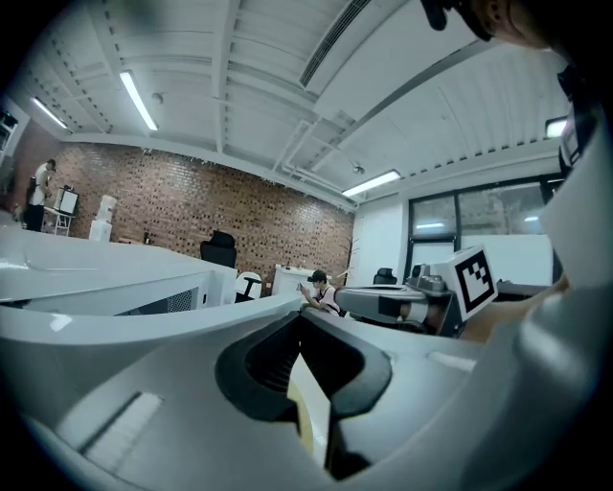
In camera coordinates, the surface at <413, 155> has a depth of 1.78 m.
Looking through the camera, the surface at <430, 194> is about 2.18 m away.
The distance between the lens and the surface at <223, 258> is 1.52 m.
The estimated depth of the surface at <271, 169> from the camera is 2.74 m.
The vector from the surface at <413, 155> to the surface at <430, 194> has a length of 0.91 m.
The distance between the lens and the surface at <425, 259> is 2.15 m.
The surface at <238, 182> appears at a camera distance of 2.49 m.
